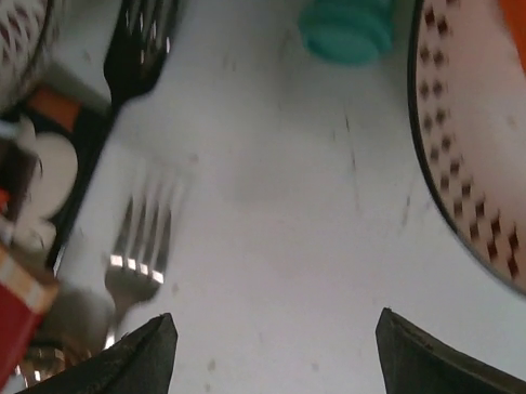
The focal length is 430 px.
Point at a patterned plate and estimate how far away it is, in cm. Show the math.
Position in the image: (507, 147)
Opposite edges: (502, 17), (502, 279)
Size in pixels = 279 − 17 = 262 px
True size ≈ 9.5 cm
Depth = focal length × true size / size in pixels = 430 × 9.5 / 262 = 15.6 cm
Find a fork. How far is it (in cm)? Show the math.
Position in the image: (134, 277)
Opposite edges: (109, 260), (165, 270)
Size in pixels = √((165 − 109)² + (270 − 260)²) = 57 px
True size ≈ 2.7 cm
Depth = focal length × true size / size in pixels = 430 × 2.7 / 57 = 20.4 cm
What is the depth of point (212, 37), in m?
0.171
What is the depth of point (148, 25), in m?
0.166
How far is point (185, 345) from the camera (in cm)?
21.7
